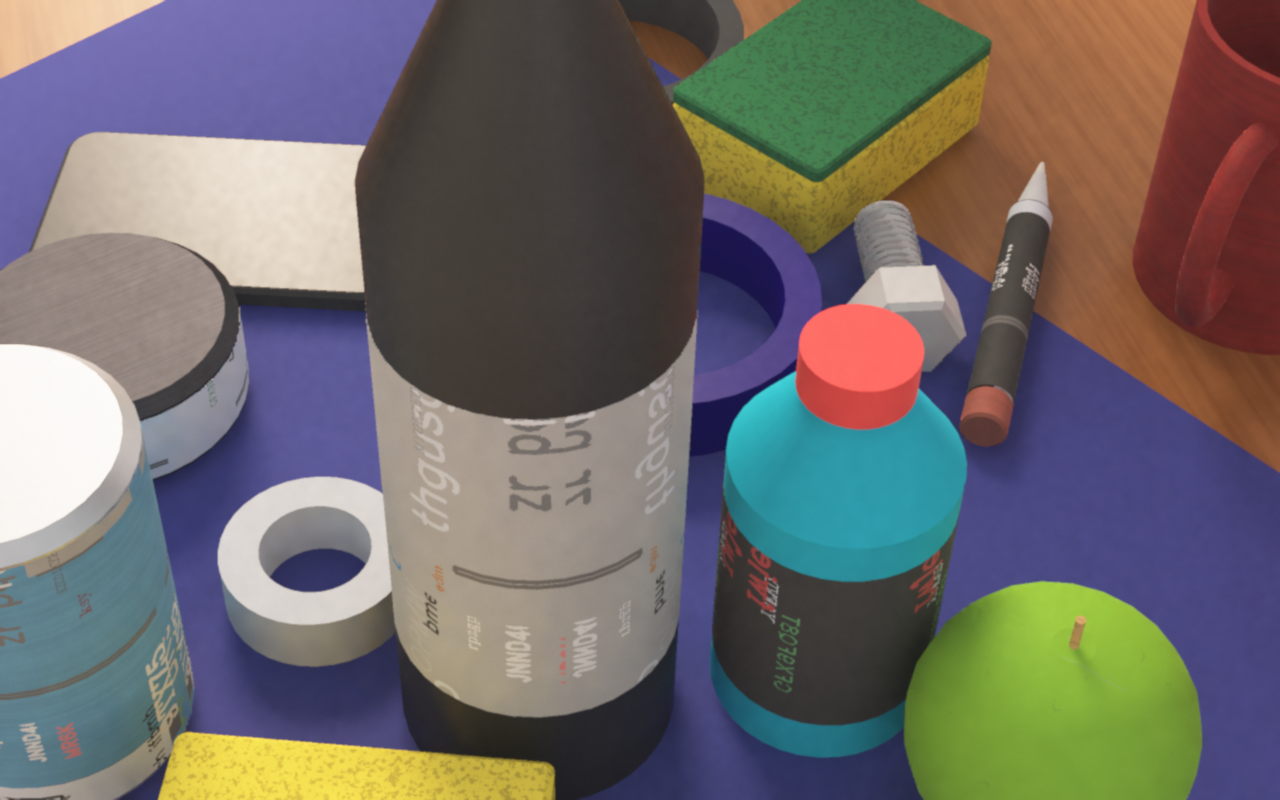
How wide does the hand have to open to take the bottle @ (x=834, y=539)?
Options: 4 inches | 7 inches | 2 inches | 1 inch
2 inches
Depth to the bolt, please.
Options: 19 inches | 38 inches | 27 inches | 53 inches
27 inches
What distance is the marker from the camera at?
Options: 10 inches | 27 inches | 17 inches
27 inches
